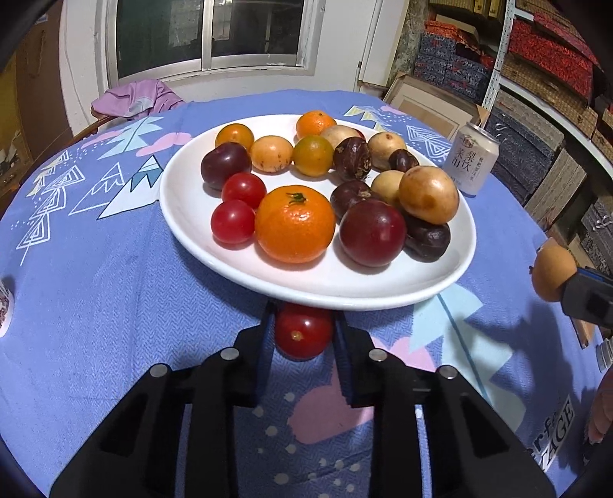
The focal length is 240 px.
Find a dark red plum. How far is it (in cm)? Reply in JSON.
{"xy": [372, 233], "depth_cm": 12.1}
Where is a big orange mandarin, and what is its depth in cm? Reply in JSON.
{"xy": [295, 224], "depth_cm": 11.3}
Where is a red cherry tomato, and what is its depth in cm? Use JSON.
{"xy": [304, 332], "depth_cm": 10.3}
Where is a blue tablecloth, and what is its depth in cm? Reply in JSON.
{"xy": [115, 307], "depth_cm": 11.4}
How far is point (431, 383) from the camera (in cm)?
6.6
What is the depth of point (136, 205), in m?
0.174
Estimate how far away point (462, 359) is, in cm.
11.8
